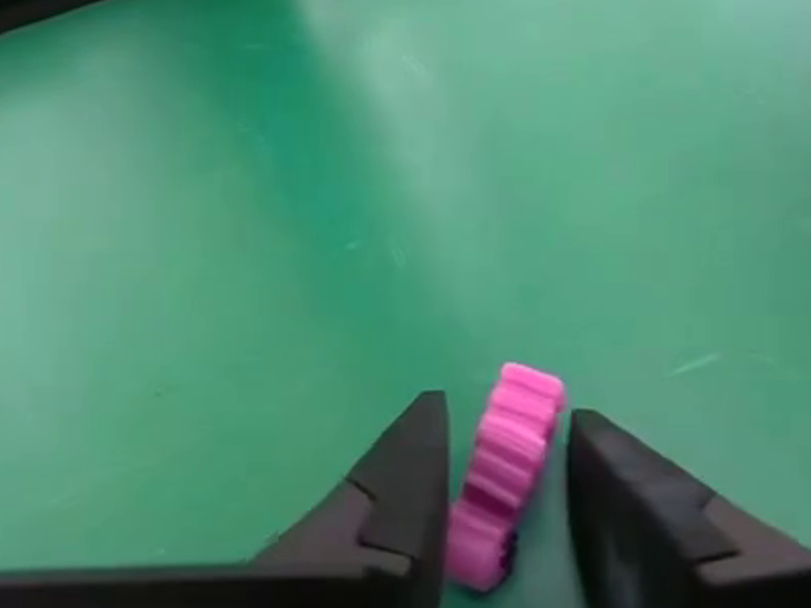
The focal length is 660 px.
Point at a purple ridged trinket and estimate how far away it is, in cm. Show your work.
Pixel: (498, 466)
Edge pixels: (466, 586), (535, 369)
Size in the image = sqrt((535 - 466)^2 + (586 - 369)^2) = 228 px
Physical size: about 3.3 cm
Depth = focal length * physical size / size in the image = 660 * 3.3 / 228 = 9.6 cm
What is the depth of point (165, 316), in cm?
12.8
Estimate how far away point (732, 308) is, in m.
0.113
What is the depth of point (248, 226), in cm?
13.8
